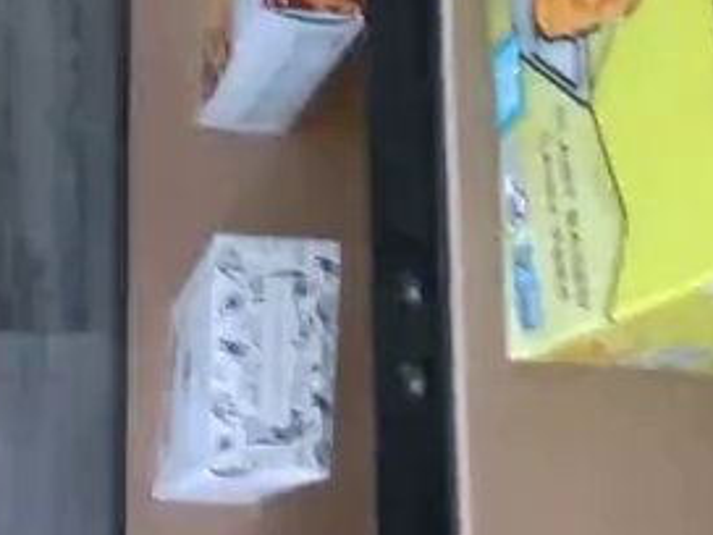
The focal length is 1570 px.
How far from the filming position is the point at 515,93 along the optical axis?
31.5 cm

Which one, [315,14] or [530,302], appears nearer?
[530,302]

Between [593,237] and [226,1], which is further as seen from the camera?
[226,1]

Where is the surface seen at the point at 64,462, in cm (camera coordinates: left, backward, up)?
(18.7, -100.8, -12.5)

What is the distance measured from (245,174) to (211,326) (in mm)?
242

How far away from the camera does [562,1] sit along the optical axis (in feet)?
0.97

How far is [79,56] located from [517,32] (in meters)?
0.80

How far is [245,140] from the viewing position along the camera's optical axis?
1021 mm

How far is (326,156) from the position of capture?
1.03 meters

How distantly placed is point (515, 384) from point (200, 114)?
2.274ft

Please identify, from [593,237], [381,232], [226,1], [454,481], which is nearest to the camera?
[593,237]

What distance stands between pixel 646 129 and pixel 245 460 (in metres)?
0.55

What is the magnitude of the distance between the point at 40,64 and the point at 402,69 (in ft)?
2.42

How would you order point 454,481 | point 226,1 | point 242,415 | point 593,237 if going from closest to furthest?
1. point 593,237
2. point 454,481
3. point 242,415
4. point 226,1

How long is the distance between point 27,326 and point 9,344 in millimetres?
17

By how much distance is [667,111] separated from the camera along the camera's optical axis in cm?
25.7

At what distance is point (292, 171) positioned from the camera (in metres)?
1.03

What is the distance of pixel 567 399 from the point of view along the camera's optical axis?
1.052 feet

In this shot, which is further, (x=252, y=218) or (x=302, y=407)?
(x=252, y=218)

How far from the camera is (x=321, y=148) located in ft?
3.40

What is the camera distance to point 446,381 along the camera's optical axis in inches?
12.78

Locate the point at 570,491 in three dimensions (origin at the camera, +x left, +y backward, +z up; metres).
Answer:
(-0.043, -0.316, -0.045)

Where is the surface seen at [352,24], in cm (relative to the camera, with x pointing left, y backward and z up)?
(0.2, -83.4, 12.8)
